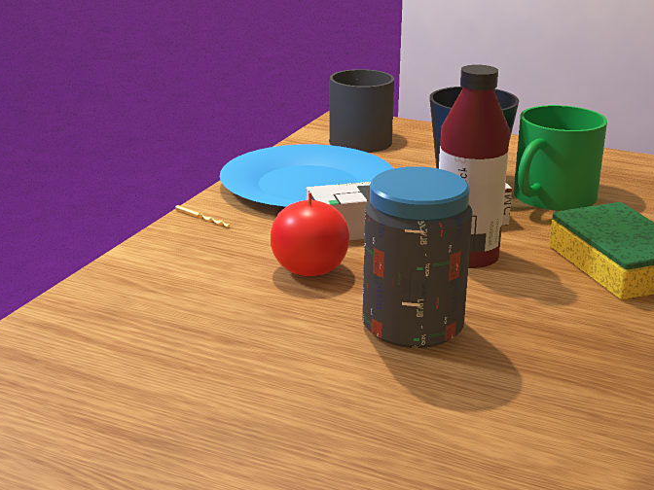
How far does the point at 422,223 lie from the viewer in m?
0.70

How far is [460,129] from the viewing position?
81.8cm

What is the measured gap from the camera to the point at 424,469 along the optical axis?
0.61 metres

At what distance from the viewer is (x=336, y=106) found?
3.657 feet

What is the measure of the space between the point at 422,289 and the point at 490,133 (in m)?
0.17

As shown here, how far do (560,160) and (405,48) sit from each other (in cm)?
57.4

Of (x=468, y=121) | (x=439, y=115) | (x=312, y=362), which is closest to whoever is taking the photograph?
(x=312, y=362)

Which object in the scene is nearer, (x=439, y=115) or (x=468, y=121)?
(x=468, y=121)

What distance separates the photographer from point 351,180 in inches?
40.78

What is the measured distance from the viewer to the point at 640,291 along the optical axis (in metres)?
0.81

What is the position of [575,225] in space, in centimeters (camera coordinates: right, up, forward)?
(21.1, 1.7, 86.3)

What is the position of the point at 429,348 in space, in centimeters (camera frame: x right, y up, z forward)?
(7.5, -7.6, 74.2)

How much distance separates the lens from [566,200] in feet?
3.19

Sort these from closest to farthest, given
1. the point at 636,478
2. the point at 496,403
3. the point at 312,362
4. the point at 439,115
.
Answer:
the point at 636,478, the point at 496,403, the point at 312,362, the point at 439,115

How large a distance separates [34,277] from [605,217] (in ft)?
6.03

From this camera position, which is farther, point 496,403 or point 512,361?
point 512,361

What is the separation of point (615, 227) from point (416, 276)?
0.24 m

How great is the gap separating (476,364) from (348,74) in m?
0.52

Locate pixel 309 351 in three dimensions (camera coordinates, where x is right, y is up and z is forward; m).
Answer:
(-0.012, -0.077, 0.737)

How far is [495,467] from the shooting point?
0.61m

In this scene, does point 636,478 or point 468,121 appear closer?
point 636,478

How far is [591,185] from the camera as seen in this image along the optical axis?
976mm

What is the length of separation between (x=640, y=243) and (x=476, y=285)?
0.454 feet
